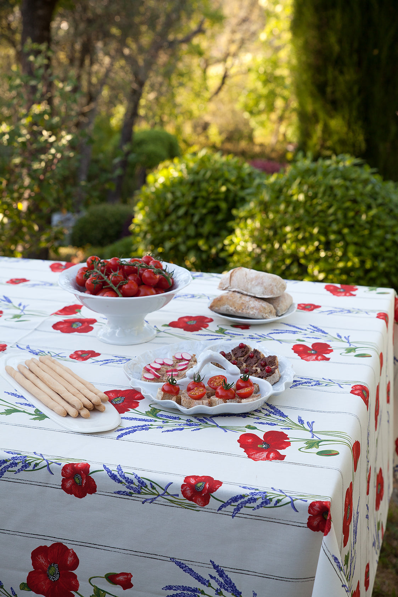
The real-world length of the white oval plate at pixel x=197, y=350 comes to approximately 0.32 metres.
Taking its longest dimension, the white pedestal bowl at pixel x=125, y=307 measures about 0.27 metres.
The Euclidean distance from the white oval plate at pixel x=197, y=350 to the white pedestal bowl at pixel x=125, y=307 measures 0.17 metres.
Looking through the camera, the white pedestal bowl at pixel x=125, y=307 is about 1.55 metres away.
